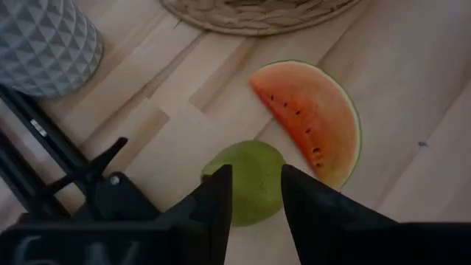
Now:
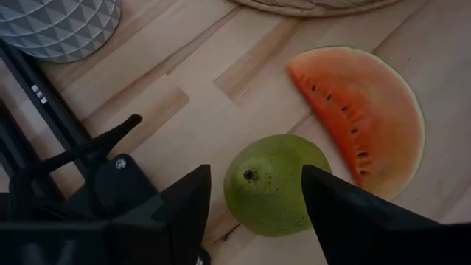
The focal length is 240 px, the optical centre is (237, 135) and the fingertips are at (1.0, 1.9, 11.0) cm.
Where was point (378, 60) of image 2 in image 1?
[319, 70]
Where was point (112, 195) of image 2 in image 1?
[111, 209]
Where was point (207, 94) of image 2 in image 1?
[184, 112]
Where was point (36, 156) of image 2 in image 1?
[42, 182]
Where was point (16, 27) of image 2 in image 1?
[14, 74]
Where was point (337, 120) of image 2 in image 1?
[293, 123]
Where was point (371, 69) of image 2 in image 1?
[315, 79]
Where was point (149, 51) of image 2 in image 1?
[131, 78]
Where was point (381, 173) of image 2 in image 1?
[331, 163]
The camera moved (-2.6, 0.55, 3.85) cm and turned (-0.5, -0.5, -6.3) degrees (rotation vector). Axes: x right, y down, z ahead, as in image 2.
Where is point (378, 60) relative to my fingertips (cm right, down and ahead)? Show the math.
In image 1: (319, 70)
Lens distortion: small
Corrected for the turn = (319, 70) rotated by (0.5, 0.5, 6.3) degrees = (328, 77)
Parallax in x = 328 - 378 = -50 px
Pixels from centre = 328 - 237 = 91 px
Depth = (focal length × move right - pixels from centre × move ahead) / parallax = (240 × (-2.6) - 91 × 3.85) / (-50) = (-624 - 350.35) / (-50) = -974.35 / (-50) = 19.5 cm
Right of the camera ≈ 11.6 cm
Down from the camera ≈ -6.2 cm
From the fingertips = (right, down, depth) - fingertips = (11.6, -6.2, 19.5) - (1.0, 1.9, 11.0) = (10.6, -8.1, 8.5) cm
Would the fingertips close on that exact spot? no
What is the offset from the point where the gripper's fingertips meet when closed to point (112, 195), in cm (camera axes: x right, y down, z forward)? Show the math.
In image 1: (111, 209)
Lens distortion: small
Corrected for the turn = (111, 209) rotated by (0.5, 0.5, 6.3) degrees = (107, 192)
Parallax in x = 107 - 112 = -5 px, too small to triangulate
Depth ≈ 20.5 cm
Right of the camera ≈ -10.8 cm
Down from the camera ≈ 5.3 cm
From the fingertips = (right, down, depth) - fingertips = (-10.8, 5.3, 20.5) - (1.0, 1.9, 11.0) = (-11.8, 3.4, 9.5) cm
Would the fingertips close on that exact spot? no
